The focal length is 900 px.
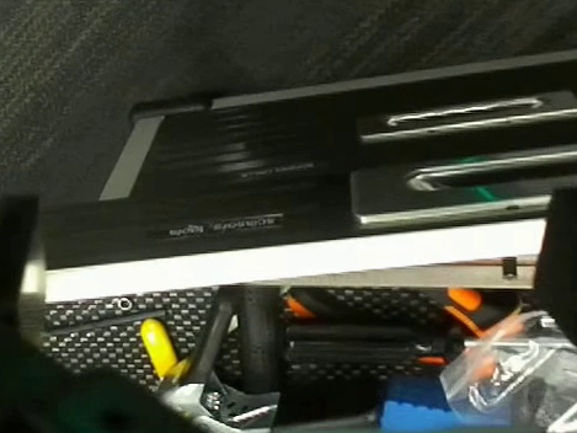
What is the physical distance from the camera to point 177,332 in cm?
49.8

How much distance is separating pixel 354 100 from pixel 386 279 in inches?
22.22

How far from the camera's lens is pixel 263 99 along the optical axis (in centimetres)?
105.6

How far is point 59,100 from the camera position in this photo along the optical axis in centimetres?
126.5

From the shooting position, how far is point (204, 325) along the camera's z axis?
48.7cm

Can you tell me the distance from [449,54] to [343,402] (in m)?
0.809

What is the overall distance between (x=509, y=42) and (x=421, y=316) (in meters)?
0.801

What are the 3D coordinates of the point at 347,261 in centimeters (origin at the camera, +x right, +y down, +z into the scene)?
(2.6, 2.1, 42.6)

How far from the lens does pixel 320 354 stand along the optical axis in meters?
0.478

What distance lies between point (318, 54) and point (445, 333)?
2.607 ft

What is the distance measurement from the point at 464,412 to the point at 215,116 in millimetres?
621

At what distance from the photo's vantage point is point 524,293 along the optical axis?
0.464m

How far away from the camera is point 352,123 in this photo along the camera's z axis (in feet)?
3.070

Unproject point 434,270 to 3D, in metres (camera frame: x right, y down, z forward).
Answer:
(0.069, 0.026, 0.450)

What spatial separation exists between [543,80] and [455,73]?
10.3cm

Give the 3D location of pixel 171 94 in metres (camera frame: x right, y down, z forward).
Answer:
(-0.165, -0.172, 1.250)

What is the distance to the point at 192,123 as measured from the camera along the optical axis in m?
1.017

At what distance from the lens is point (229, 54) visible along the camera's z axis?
121.9 centimetres
